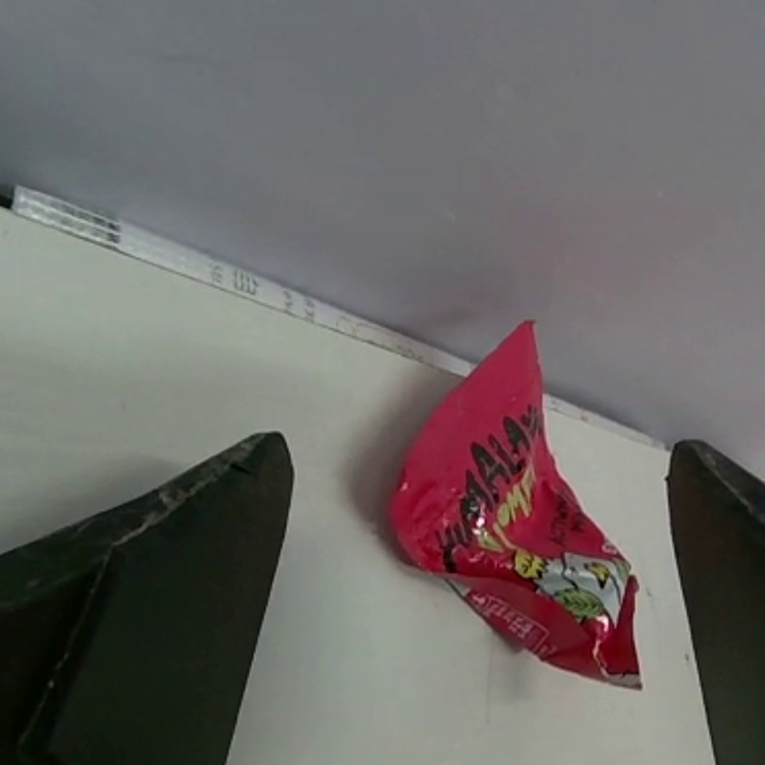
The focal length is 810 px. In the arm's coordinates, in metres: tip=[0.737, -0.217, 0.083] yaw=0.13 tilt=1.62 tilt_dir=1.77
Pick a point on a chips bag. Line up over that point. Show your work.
Chips bag: pixel (487, 516)
Spot straight below the gripper: (288, 536)
Offset right in the image: about 0.057 m
Offset up in the image: about 0.033 m
Image right, in the arm's axes = (cos(yaw), sin(yaw)) = (cos(0.13), sin(0.13)) = (0.992, 0.130)
Image up, in the arm's axes = (-sin(yaw), cos(yaw)) = (-0.130, 0.992)
Move = offset right * image right + offset up * image up = 0.057 * (0.992, 0.130) + 0.033 * (-0.130, 0.992) = (0.052, 0.040) m
Goal = tip + move = (0.737, -0.217) + (0.052, 0.040) = (0.789, -0.177) m
Distance to move = sqrt(0.052^2 + 0.040^2) = 0.066 m
Lined up already (within 0.02 m)? 0.066 >= 0.02, so no
